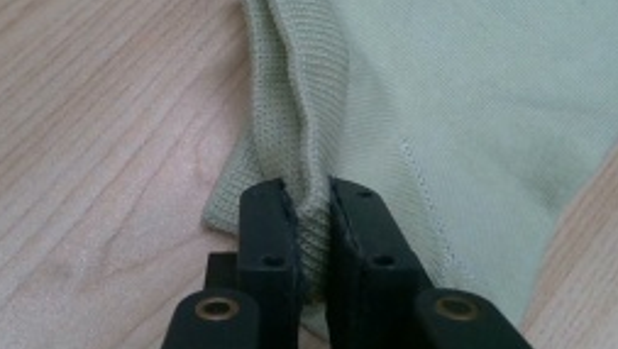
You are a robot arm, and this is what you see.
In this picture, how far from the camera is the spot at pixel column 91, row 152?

110 mm

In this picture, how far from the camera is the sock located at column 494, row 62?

129 mm

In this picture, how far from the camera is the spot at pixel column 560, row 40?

141 mm

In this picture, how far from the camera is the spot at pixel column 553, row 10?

147 mm

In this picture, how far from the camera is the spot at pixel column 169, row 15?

126 mm

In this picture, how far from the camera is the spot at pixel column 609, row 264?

133 mm

